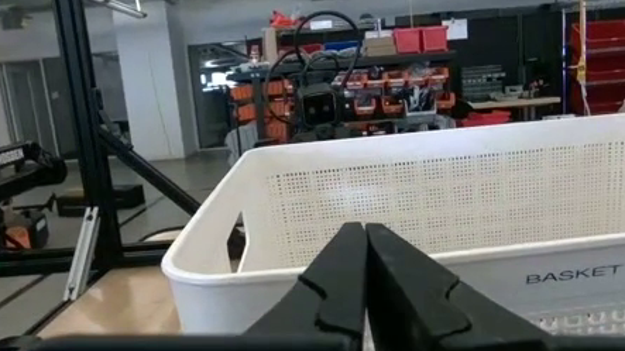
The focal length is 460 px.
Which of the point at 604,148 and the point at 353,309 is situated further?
the point at 604,148

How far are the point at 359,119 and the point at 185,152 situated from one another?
10.152 ft

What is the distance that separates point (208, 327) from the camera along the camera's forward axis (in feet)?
0.442

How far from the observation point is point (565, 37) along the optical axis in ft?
11.435

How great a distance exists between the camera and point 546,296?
12.8 cm

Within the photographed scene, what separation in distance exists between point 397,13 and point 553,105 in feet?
5.632

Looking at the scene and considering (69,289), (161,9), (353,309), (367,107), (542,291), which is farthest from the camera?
(161,9)

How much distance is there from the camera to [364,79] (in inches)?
84.09

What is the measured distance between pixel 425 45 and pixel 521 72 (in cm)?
192.8

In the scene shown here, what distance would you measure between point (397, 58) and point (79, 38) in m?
1.586

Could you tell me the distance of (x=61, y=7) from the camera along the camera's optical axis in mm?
679

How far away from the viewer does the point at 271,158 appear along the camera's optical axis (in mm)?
398

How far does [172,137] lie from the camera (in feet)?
15.845

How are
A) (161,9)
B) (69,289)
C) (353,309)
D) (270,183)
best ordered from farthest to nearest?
(161,9) > (69,289) > (270,183) > (353,309)

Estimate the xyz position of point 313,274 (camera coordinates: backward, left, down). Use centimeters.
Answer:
(-7.7, 0.0, 1.6)

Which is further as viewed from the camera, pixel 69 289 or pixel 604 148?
pixel 69 289

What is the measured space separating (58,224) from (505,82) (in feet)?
11.981

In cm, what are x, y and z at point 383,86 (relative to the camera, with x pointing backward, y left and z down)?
(-211.9, -32.9, -41.4)

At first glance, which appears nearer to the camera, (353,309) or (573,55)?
(353,309)

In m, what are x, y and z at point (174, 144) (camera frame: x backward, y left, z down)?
(-4.838, 1.453, -0.329)

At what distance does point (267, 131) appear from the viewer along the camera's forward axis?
8.224ft

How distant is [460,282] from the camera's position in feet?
0.242

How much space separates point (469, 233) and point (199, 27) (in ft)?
15.302
